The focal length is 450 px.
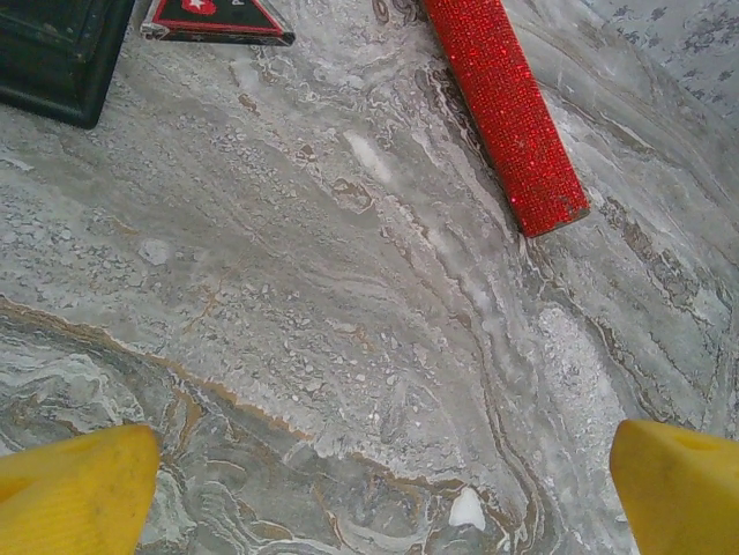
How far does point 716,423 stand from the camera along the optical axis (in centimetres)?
33.0

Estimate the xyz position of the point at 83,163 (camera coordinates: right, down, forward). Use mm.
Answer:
(-110, -43, 169)

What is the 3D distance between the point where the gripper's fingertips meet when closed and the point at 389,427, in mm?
115

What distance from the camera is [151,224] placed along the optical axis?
0.175 m

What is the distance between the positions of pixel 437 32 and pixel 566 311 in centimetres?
18.6

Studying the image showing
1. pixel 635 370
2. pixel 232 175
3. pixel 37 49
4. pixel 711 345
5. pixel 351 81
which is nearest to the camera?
pixel 37 49

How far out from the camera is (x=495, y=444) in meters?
0.229

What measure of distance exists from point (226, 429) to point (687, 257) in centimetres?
37.8

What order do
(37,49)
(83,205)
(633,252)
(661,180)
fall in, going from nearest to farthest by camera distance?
(37,49), (83,205), (633,252), (661,180)

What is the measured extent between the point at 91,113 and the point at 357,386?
0.151m

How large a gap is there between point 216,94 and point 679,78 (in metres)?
0.507

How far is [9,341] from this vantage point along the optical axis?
5.72 inches

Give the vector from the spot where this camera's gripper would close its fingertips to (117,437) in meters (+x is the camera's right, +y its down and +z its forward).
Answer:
(-0.049, -0.006, -0.010)

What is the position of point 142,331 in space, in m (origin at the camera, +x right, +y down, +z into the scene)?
(-0.085, 0.019, 0.165)

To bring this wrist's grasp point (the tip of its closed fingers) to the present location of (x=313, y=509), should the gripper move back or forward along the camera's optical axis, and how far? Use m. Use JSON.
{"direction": "forward", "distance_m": 0.085}

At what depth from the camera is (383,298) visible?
21.8cm

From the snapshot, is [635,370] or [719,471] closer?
[719,471]

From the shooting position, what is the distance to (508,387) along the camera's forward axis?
24.2 cm

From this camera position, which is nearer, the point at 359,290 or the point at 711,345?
the point at 359,290

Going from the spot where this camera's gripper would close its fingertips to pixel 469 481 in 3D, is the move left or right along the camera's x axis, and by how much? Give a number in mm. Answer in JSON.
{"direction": "right", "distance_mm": 44}

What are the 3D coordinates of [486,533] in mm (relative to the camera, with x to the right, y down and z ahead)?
(53, 121, 214)

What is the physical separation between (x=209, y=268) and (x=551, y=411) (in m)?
0.196

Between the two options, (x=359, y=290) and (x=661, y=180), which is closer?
(x=359, y=290)

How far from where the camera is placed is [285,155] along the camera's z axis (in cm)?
21.1

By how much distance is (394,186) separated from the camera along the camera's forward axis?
238mm

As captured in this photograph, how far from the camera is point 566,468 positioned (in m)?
0.248
